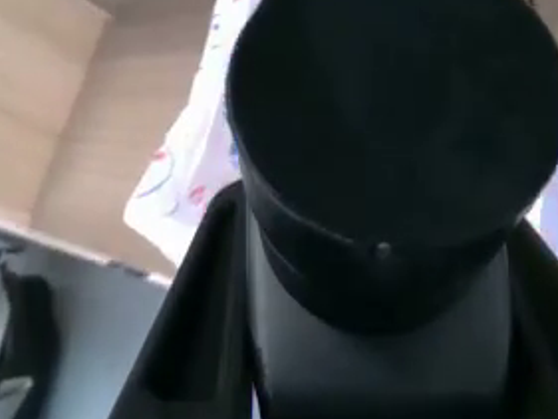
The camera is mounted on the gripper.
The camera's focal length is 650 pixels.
Which sits further from the lens, the spot at pixel x=120, y=126 or the round black cap located at x=392, y=98? Reply in plain English. -> Comparing how far the round black cap located at x=392, y=98 and the spot at pixel x=120, y=126 are from the camera, the farther is the spot at pixel x=120, y=126.
Tell me the distance between the camera and the spot at pixel x=4, y=362. In cm, please. A rough figure will do. Reply in plain English. -> Seen from the camera, the spot at pixel x=4, y=362 lies at a depth of 201 centimeters.
What is the depth value of the spot at pixel x=364, y=298? In cm, please. A rough figure will do. Reply in plain English. -> The spot at pixel x=364, y=298 is at a depth of 7 centimeters.
Estimate the distance between the camera and the spot at pixel x=20, y=412. In cm, please. A rough figure will do. Reply in plain English. -> The camera is separated from the spot at pixel x=20, y=412 by 206 centimeters.
Estimate how far from the lens the spot at pixel x=157, y=16 is. In cm, please. A rough figure will do. Reply in plain English. -> From the viewpoint of this photo, the spot at pixel x=157, y=16 is 90 centimeters away.
Which one is farther, camera-wise: the spot at pixel x=425, y=132 or the spot at pixel x=42, y=300? Reply in plain English. -> Checking the spot at pixel x=425, y=132 against the spot at pixel x=42, y=300, the farther from the camera turns out to be the spot at pixel x=42, y=300.
